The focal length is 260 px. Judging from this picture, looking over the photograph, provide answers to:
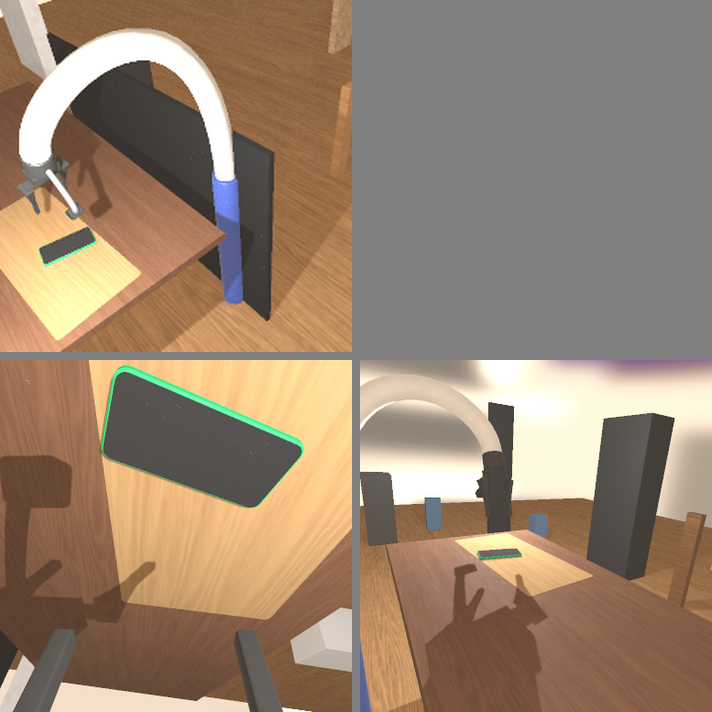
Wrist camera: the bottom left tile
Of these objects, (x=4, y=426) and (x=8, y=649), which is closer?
(x=4, y=426)

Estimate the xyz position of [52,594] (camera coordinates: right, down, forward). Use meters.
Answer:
(-0.215, 0.101, 0.443)

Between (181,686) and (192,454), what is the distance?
0.91 metres

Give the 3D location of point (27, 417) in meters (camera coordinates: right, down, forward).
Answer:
(-0.121, -0.097, 0.207)

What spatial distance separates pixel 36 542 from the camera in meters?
0.33

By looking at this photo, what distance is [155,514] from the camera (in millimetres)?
278

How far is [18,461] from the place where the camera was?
0.786ft

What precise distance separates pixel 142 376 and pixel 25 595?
432 mm

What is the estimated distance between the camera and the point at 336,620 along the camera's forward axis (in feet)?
5.12

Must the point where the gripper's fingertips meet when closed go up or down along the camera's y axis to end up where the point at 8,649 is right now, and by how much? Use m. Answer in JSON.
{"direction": "down", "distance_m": 0.400}

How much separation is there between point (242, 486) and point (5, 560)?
351 millimetres

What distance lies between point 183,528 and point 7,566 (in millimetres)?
286

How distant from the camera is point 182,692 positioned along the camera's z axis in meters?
0.97

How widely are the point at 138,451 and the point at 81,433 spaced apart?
5.1 centimetres

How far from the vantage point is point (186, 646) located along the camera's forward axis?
0.59 m

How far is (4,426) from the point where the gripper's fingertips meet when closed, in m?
0.21

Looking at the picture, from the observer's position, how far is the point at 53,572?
0.39 metres

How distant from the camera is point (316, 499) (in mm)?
248

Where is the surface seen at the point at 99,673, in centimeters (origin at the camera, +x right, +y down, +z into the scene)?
(-25.6, 45.8, 85.5)

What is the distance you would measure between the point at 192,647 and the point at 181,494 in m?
0.45

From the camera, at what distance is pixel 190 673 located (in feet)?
2.48
